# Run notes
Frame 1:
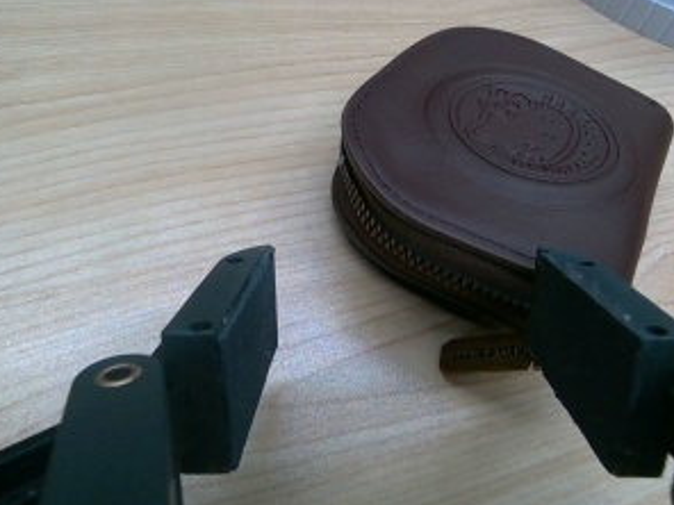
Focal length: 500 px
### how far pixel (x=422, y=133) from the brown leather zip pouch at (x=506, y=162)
0.023 m

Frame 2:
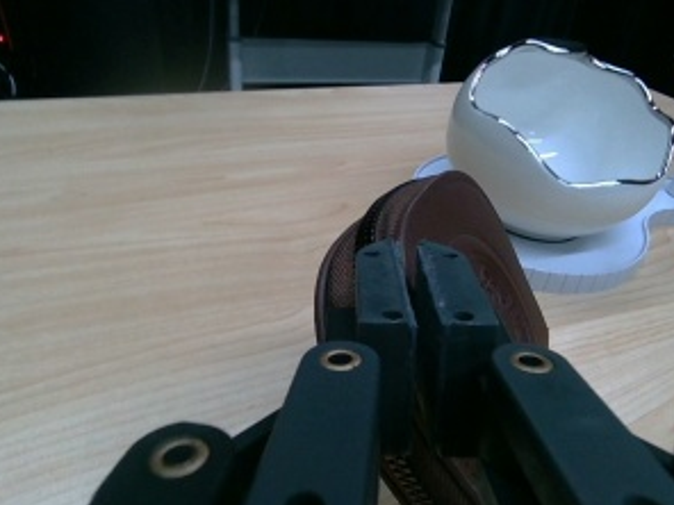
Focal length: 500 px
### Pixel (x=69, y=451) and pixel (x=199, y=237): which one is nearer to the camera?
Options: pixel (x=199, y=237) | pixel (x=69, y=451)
pixel (x=69, y=451)

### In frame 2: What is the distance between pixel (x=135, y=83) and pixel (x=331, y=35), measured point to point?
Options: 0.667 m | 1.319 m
0.667 m

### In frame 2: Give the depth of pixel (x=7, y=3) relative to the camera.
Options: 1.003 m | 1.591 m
1.591 m

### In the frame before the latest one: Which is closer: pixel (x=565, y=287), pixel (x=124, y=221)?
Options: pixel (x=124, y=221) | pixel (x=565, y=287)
pixel (x=565, y=287)

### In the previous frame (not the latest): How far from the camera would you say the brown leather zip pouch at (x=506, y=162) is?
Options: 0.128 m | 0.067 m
0.128 m

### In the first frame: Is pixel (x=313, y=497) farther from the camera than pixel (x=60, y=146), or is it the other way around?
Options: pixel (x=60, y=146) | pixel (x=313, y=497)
pixel (x=60, y=146)

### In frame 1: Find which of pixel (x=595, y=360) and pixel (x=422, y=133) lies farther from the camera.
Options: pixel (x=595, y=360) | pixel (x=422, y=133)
pixel (x=422, y=133)

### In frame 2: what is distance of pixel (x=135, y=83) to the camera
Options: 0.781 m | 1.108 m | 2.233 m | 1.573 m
1.573 m

